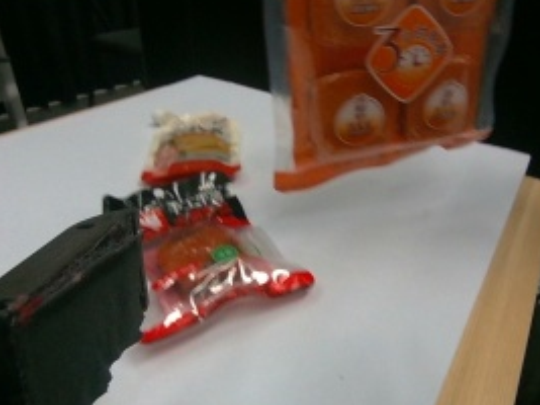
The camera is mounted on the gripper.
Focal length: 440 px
Give me the difference in range between the spot at pixel x=108, y=27 and the spot at pixel x=140, y=112, the first being farther. A rough figure will do.
=> 1.86 meters
Give me the difference in range between the spot at pixel x=11, y=144 and the spot at pixel x=415, y=349, the first being farther. A rough figure will do.
=> 0.24 meters
Give me the difference in range between the spot at pixel x=389, y=108 and the spot at pixel x=106, y=237, the first being farther. A rough figure will do.
=> 0.24 meters
what is distance of the spot at pixel x=150, y=276 to the camera
A rough figure will do.
=> 0.29 meters
